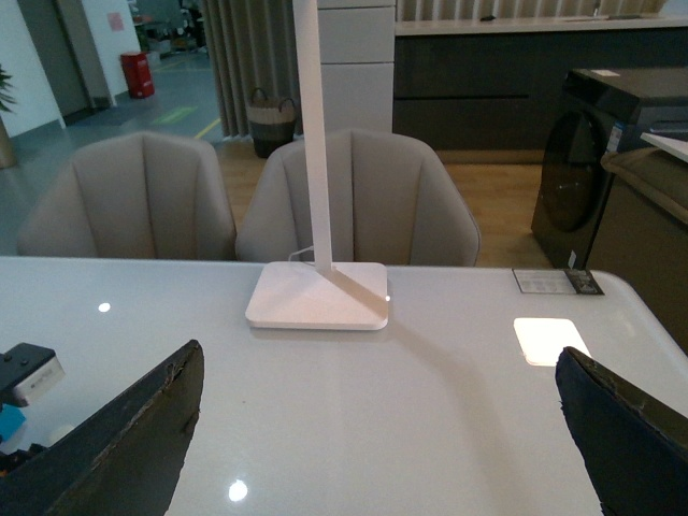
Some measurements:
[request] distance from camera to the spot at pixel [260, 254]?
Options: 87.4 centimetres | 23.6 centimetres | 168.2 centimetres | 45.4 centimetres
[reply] 87.4 centimetres
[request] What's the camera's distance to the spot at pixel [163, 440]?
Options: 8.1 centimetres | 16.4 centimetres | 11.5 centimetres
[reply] 8.1 centimetres
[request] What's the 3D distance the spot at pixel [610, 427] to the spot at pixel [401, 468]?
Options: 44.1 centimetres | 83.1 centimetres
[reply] 44.1 centimetres
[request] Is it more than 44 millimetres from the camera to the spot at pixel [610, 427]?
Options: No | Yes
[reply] Yes
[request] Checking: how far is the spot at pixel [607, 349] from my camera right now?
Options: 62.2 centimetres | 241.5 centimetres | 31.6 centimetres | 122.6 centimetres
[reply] 62.2 centimetres
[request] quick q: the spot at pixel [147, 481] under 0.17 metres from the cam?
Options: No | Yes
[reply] Yes
